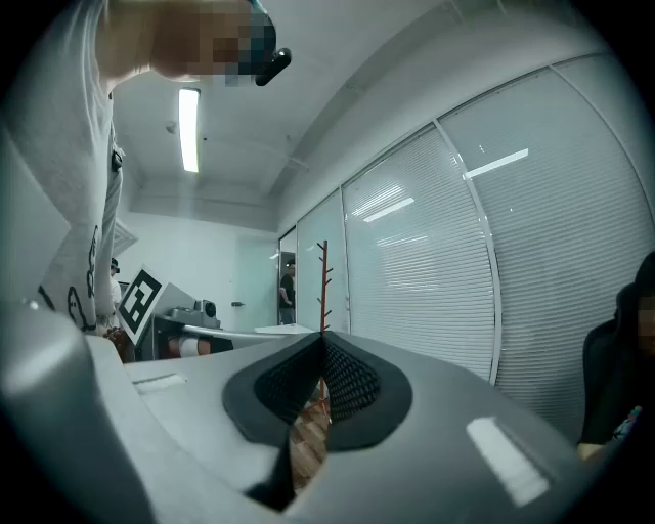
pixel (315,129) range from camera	2.16 m
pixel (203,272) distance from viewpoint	2.60 m
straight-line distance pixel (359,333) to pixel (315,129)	3.04 m
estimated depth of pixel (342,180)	1.74 m
